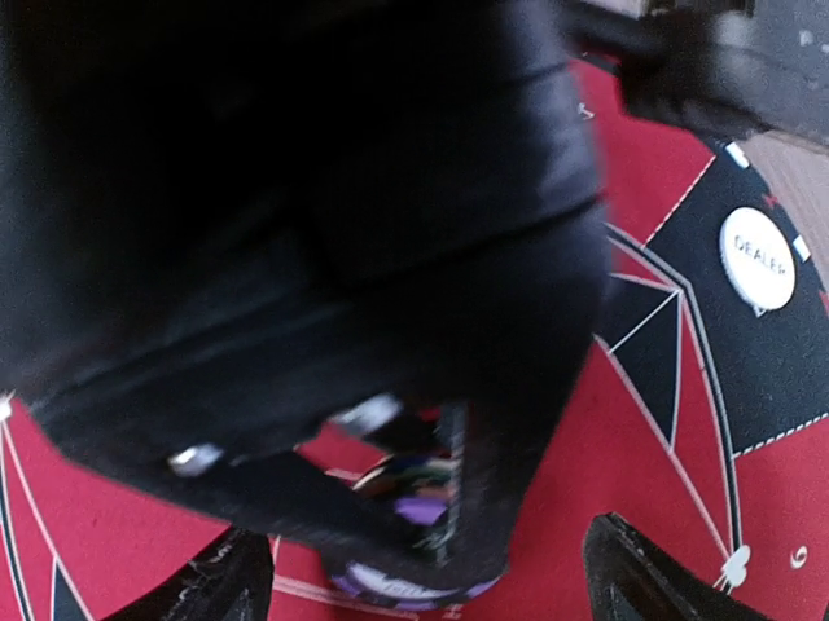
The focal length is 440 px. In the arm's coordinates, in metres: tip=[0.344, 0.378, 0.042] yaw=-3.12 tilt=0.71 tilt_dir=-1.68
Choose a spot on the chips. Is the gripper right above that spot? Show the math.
Chips: pixel (417, 489)
Where the gripper would land: (427, 543)
Offset right in the image ≈ -0.003 m
Offset up in the image ≈ 0.015 m
Image right, in the arm's axes = (cos(yaw), sin(yaw)) = (cos(-3.12), sin(-3.12)) = (-1.000, -0.022)
Image up, in the arm's axes = (-sin(yaw), cos(yaw)) = (0.022, -1.000)
Move = offset right × image right + offset up × image up = -0.003 × (-1.000, -0.022) + 0.015 × (0.022, -1.000) = (0.003, -0.015) m
Goal = tip + move = (0.344, 0.378) + (0.003, -0.015) = (0.347, 0.363) m
Distance to move = √(0.003² + (-0.015)²) = 0.015 m
Lined up (within 0.02 m)? 0.015 < 0.02, so yes
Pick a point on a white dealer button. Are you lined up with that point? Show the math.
White dealer button: pixel (757, 259)
Where the gripper would land: (427, 543)
Offset right in the image ≈ 0.151 m
Offset up in the image ≈ 0.088 m
Image right, in the arm's axes = (cos(yaw), sin(yaw)) = (cos(-3.12), sin(-3.12)) = (-1.000, -0.022)
Image up, in the arm's axes = (-sin(yaw), cos(yaw)) = (0.022, -1.000)
Move = offset right × image right + offset up × image up = 0.151 × (-1.000, -0.022) + 0.088 × (0.022, -1.000) = (-0.149, -0.091) m
Goal = tip + move = (0.344, 0.378) + (-0.149, -0.091) = (0.195, 0.287) m
Distance to move = √((-0.149)² + (-0.091)²) = 0.175 m
Lined up (within 0.02 m)? 0.175 ≥ 0.02, so no
